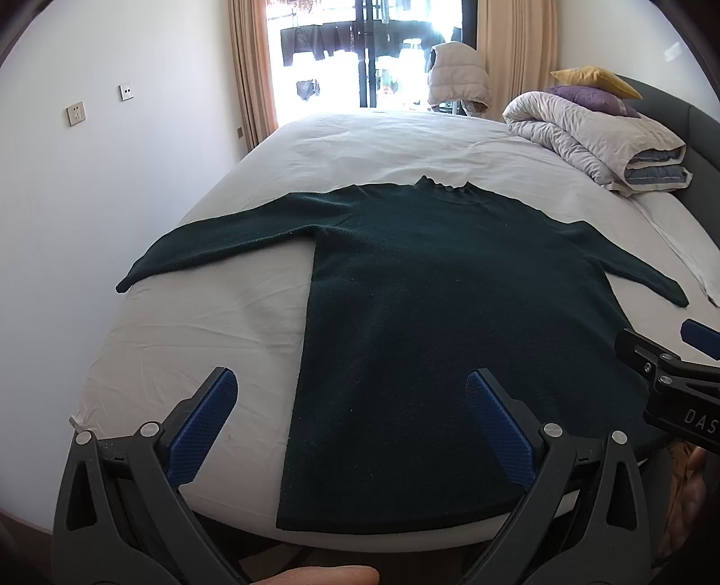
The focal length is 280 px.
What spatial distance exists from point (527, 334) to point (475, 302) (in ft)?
0.27

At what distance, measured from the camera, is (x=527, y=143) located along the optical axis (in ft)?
3.37

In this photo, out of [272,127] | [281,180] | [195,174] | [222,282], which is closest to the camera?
[222,282]

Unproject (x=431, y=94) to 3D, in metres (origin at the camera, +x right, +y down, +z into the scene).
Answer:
(0.661, -1.681, 1.858)

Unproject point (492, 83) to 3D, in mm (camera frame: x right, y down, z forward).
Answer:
(1211, -1825, 1677)

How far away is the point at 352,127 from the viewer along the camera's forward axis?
1055mm

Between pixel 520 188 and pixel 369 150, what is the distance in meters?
0.48

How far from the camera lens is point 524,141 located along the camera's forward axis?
1.04 meters

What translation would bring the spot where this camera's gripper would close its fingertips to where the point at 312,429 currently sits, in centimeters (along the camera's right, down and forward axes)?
(-3.9, 9.4, 10.8)

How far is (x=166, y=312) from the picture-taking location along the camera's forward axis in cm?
34.7

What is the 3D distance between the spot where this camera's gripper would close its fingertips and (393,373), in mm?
164

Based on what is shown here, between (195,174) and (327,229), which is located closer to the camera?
(327,229)

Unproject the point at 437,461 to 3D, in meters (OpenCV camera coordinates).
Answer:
(0.076, 0.154, 0.212)

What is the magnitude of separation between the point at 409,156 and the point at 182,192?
1.32 metres

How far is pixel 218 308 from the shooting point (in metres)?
0.36

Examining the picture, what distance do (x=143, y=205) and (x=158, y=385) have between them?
1.21m

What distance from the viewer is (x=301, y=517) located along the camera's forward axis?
0.581 ft

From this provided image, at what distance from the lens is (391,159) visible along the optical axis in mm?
754

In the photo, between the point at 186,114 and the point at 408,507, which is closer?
the point at 408,507

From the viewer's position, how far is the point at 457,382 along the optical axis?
0.27m

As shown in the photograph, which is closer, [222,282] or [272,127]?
[222,282]

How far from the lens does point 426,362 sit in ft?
0.94

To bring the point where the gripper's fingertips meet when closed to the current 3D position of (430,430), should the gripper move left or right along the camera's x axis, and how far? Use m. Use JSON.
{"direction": "right", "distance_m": 0.073}

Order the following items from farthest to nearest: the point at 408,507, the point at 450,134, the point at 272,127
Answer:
the point at 272,127 > the point at 450,134 > the point at 408,507

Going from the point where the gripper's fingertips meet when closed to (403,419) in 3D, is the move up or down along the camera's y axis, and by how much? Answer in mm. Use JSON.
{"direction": "down", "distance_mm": 87}

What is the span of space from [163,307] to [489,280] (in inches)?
19.29

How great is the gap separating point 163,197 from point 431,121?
4.752ft
